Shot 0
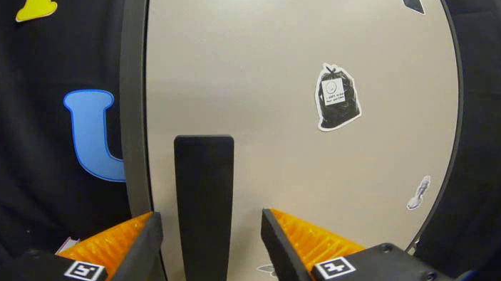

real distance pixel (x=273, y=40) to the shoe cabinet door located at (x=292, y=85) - 4.0 centimetres
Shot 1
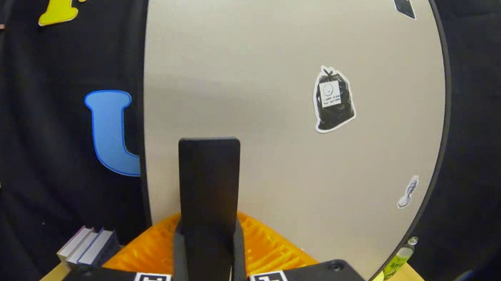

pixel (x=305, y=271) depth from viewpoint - 7.7 centimetres
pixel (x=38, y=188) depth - 54.3 centimetres
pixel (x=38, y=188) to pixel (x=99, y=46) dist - 60.0 centimetres
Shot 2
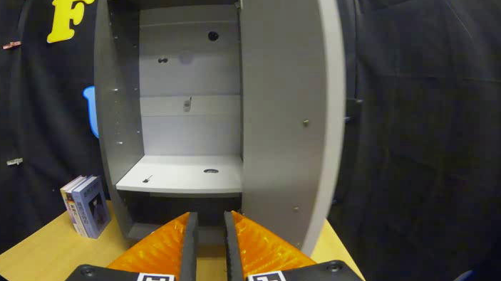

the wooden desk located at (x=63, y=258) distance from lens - 49.1 centimetres
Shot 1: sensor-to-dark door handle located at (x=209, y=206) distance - 11.4 centimetres
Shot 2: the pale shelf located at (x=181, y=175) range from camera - 62.5 centimetres
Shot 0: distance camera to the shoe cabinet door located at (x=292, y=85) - 16.5 centimetres
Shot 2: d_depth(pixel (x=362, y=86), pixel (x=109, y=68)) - 66.9 centimetres
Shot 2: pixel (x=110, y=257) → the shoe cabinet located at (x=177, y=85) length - 72.8 centimetres
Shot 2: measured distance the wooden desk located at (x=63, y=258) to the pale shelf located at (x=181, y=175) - 56.4 centimetres
